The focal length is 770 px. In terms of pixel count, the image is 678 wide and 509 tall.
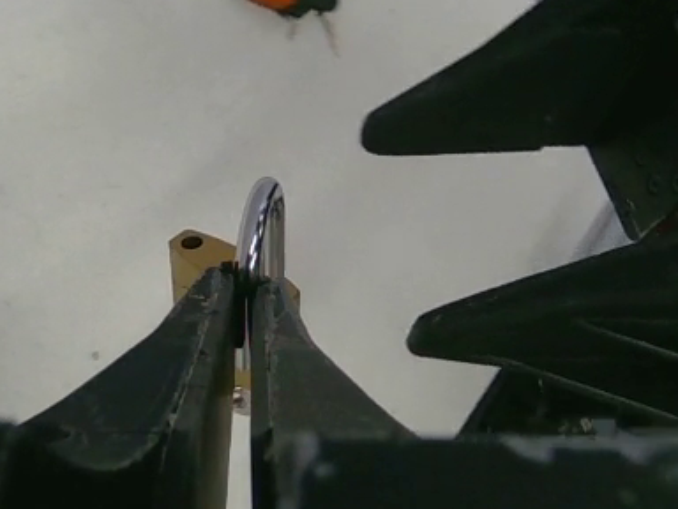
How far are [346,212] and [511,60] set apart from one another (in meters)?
0.320

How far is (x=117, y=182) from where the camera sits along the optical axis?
15.53 inches

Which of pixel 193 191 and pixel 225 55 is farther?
pixel 225 55

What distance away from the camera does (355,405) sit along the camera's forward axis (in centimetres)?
8.6

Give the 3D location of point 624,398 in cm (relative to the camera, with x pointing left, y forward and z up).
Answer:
(-7.0, 19.9, -3.5)

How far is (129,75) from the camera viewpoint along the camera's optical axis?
408 mm

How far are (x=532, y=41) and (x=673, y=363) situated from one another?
0.087 m

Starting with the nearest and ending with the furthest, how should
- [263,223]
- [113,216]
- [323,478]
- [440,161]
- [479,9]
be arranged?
[323,478] → [263,223] → [113,216] → [440,161] → [479,9]

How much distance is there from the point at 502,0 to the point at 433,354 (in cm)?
59.8

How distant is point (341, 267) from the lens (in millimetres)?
509

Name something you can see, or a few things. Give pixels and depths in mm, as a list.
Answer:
- shackle [262,214]: 149 mm

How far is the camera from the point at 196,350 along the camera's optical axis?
0.101 m

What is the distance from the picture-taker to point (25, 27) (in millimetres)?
366

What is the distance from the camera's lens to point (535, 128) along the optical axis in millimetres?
230

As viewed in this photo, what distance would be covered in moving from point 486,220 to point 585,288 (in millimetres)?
475

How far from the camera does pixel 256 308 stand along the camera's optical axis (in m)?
0.124

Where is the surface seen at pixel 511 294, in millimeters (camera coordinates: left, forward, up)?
(-38, 178, -9)

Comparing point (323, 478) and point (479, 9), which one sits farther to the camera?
point (479, 9)
